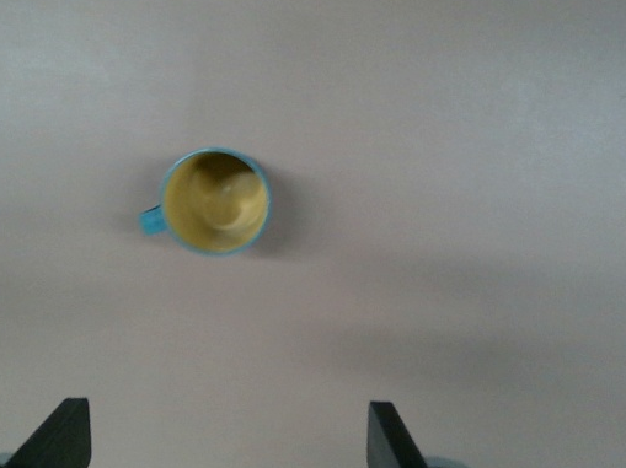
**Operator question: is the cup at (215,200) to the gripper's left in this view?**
yes

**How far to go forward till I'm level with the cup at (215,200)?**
30 centimetres more.

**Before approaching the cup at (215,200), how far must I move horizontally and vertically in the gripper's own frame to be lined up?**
It's 3 centimetres to the left and 6 centimetres up.

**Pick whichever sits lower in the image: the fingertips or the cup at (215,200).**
In the image, the fingertips appear lower than the cup at (215,200).

